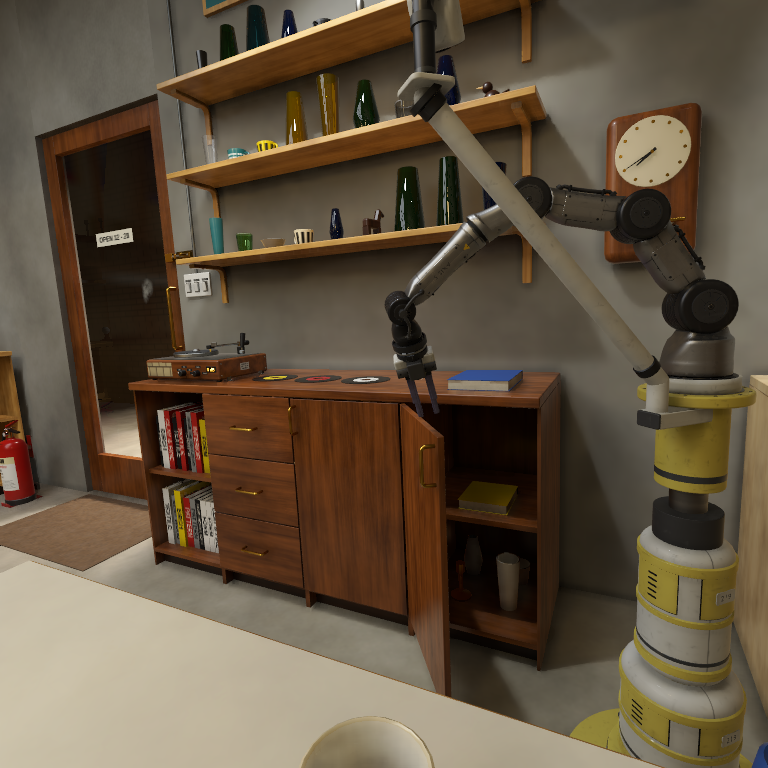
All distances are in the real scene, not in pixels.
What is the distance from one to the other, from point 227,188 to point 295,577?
1680 millimetres

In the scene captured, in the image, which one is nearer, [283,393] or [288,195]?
[283,393]

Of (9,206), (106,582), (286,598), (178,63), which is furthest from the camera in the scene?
(9,206)

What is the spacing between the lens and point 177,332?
247.9 cm

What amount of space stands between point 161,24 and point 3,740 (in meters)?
2.72

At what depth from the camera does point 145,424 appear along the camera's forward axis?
199.9 centimetres

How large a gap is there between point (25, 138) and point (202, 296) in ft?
5.15

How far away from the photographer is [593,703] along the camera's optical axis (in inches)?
49.17

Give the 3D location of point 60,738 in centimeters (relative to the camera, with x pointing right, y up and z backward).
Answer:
(-25.3, -27.7, -37.4)

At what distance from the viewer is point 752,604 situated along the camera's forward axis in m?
1.33

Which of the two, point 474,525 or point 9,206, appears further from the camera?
point 9,206

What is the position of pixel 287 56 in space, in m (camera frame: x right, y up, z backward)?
(-0.354, 1.203, -1.756)

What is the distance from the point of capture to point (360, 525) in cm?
154.0

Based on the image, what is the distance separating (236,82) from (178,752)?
7.268ft

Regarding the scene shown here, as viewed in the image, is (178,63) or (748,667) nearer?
(748,667)

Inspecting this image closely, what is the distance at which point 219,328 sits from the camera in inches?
90.86

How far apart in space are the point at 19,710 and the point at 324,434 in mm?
1154

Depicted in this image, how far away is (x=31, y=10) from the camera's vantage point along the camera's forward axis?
2539 mm

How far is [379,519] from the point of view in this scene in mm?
1504

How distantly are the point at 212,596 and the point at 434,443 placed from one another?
1.27 m

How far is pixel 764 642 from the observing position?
121.7 cm

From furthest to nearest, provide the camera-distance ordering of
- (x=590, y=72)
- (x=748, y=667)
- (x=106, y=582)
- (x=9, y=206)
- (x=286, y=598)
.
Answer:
(x=9, y=206) → (x=106, y=582) → (x=286, y=598) → (x=590, y=72) → (x=748, y=667)

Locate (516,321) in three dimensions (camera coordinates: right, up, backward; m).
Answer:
(0.469, 0.221, -1.691)
